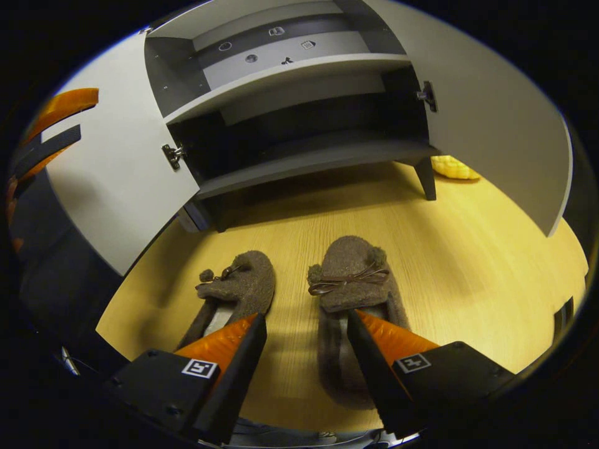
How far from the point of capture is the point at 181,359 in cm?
6.0

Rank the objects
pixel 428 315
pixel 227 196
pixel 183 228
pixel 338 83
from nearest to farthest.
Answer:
1. pixel 428 315
2. pixel 338 83
3. pixel 183 228
4. pixel 227 196

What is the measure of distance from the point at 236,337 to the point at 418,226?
1.027 ft

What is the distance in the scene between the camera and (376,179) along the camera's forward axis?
1.477 feet

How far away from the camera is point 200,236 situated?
47.0 centimetres

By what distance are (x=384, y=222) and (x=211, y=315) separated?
0.312 metres

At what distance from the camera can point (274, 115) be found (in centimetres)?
52.1

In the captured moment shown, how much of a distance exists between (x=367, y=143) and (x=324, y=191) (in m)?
0.169

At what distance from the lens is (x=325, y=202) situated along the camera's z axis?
0.430 meters

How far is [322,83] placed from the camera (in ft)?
1.446

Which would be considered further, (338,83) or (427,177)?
(338,83)

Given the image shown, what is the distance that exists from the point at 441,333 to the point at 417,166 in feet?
1.029

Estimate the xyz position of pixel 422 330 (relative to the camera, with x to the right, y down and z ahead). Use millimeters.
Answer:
(135, 130, 156)

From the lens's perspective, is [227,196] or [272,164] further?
[227,196]

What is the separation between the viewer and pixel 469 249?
213 millimetres

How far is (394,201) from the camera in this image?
0.364m

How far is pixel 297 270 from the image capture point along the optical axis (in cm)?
29.1

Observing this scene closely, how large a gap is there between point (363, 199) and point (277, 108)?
0.405m

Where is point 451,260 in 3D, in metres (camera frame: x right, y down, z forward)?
(0.212, 0.055, 0.214)

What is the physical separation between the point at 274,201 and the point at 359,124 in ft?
1.228

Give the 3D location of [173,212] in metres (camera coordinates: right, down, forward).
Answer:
(-0.215, -0.024, 0.290)

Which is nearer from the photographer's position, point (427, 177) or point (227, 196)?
point (427, 177)

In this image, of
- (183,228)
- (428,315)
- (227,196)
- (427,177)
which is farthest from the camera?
(227,196)
